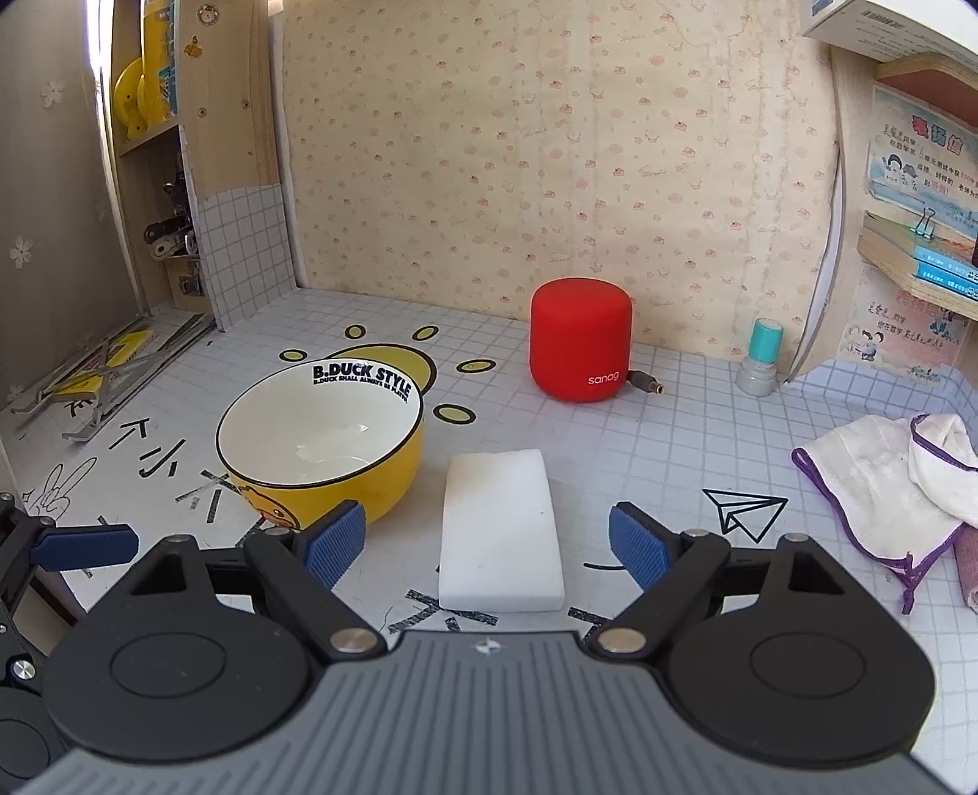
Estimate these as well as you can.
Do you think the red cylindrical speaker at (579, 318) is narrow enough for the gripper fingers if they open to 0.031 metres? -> no
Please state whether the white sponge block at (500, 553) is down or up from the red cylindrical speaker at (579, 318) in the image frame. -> down
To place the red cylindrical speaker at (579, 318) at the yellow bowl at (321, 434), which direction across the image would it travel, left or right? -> left
